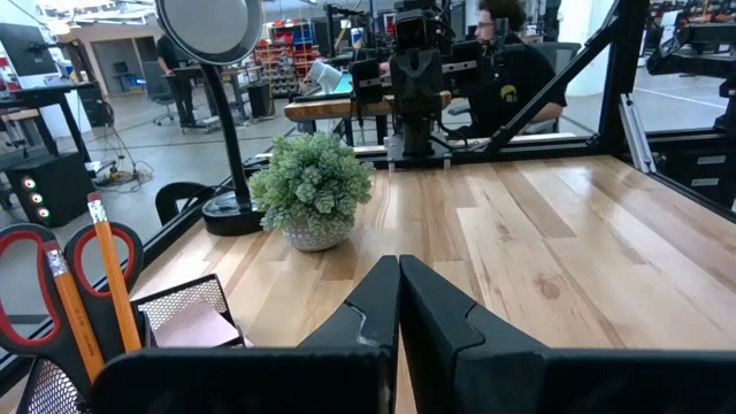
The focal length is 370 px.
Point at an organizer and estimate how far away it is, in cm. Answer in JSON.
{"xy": [159, 305], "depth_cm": 32.7}
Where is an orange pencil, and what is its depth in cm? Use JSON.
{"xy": [116, 281], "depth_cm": 21.0}
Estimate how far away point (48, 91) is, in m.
3.233
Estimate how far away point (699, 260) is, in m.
0.377
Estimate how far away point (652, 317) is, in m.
0.315
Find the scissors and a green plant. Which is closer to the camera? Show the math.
Scissors: pixel (54, 346), depth ~ 19.9 cm
Green plant: pixel (311, 190), depth ~ 39.7 cm
Comparison: 19.9 < 39.7
Closer: scissors
